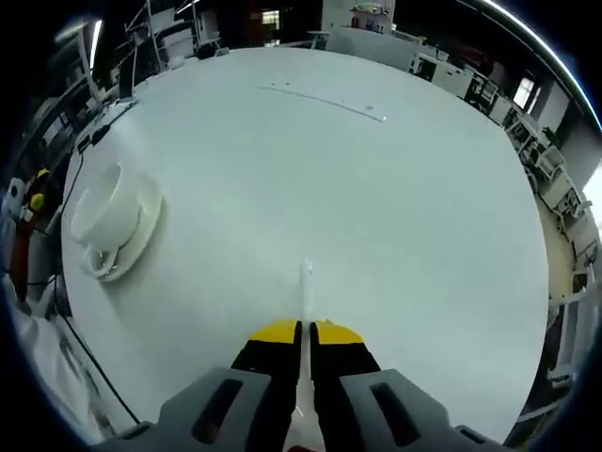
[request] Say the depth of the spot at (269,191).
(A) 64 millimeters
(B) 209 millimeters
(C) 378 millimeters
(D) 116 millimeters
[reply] (B) 209 millimeters
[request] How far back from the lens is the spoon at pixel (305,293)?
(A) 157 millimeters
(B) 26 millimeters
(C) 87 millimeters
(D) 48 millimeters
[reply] (A) 157 millimeters
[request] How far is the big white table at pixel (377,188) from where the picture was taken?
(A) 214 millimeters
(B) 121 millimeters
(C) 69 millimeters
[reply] (A) 214 millimeters
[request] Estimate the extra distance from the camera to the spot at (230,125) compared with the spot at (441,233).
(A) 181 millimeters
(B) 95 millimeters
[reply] (B) 95 millimeters
